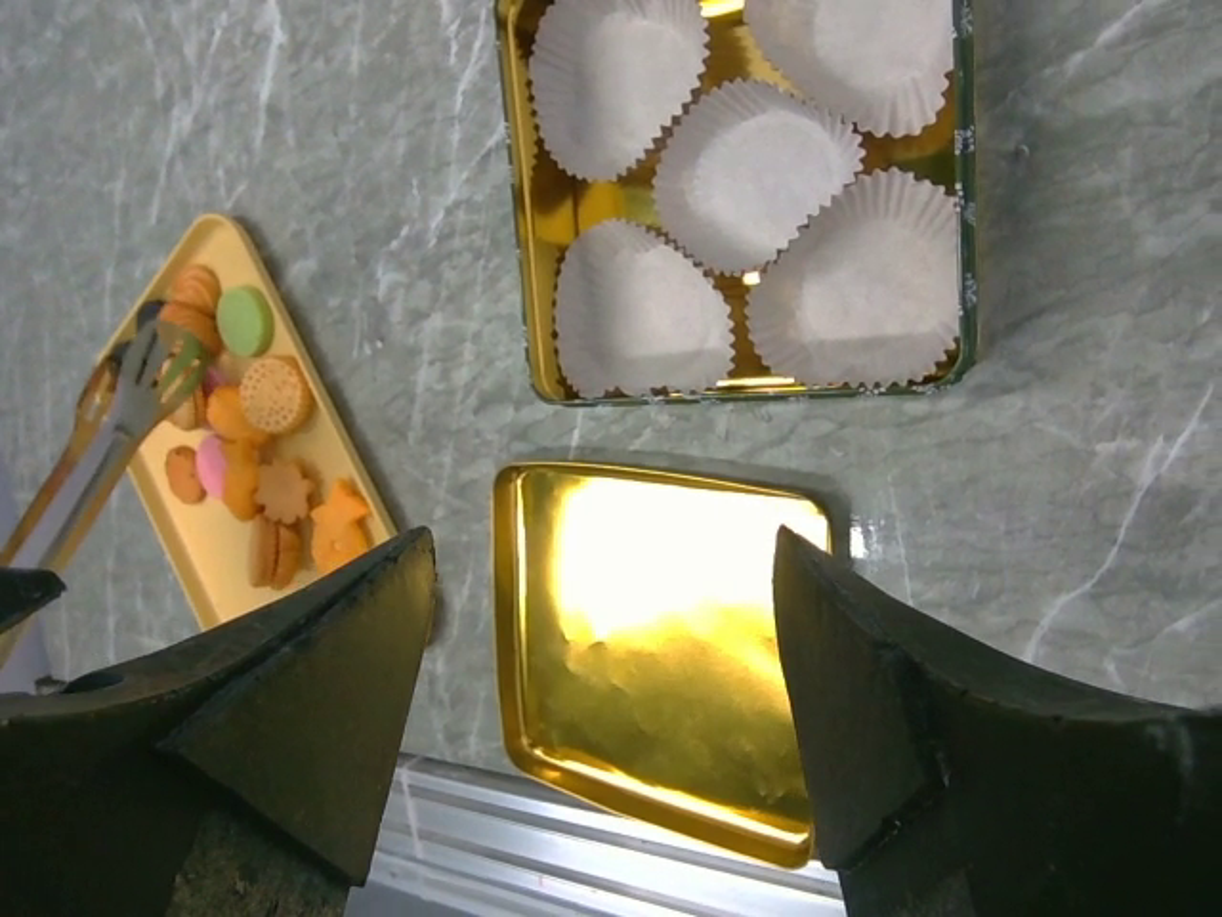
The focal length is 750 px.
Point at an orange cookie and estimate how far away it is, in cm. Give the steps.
Position in the image: (277, 402)
Endpoints: (275, 358), (275, 434)
Apparent span = 434 - 358 = 76 px
Real span ≈ 4.6 cm
Depth = focal length × real span / apparent span = 750 × 4.6 / 76 = 45.4 cm
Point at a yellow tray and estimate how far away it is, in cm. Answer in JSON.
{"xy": [638, 663], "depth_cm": 37.4}
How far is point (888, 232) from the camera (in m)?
0.278
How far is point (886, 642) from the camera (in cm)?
8.8
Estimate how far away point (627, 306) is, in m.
0.333
